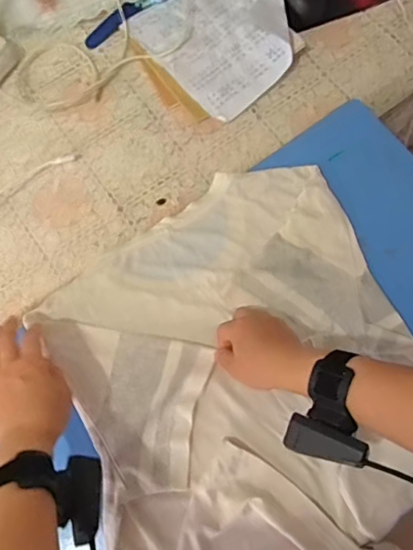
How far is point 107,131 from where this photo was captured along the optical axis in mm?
709

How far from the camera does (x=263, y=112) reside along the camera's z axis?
70.5 cm

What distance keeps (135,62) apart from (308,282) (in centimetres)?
38.6

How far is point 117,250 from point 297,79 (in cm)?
33.6

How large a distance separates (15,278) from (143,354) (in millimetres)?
191

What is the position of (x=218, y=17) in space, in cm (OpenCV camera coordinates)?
(1.7, -34.7, 74.8)

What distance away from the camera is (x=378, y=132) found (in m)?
0.65

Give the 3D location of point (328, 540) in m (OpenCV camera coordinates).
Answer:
(0.120, 0.261, 0.493)

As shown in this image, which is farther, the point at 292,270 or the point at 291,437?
the point at 292,270

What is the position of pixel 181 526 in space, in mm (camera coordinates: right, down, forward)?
(-25, 254, 513)

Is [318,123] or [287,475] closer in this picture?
[287,475]

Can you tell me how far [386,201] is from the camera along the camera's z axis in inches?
25.35

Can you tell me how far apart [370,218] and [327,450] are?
325 millimetres

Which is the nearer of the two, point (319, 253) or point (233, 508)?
point (233, 508)

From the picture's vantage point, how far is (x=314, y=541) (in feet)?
1.62

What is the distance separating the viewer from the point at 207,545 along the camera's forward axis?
50.3 centimetres

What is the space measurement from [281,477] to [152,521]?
0.14 metres

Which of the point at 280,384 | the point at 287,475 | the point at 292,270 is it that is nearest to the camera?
the point at 280,384

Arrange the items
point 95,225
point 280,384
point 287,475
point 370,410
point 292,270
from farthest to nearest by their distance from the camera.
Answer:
point 95,225, point 292,270, point 287,475, point 280,384, point 370,410

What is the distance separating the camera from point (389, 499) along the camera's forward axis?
0.51 metres

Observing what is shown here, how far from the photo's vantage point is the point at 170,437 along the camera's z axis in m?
0.55

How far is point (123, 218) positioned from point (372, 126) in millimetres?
324

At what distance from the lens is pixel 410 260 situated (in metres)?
0.63
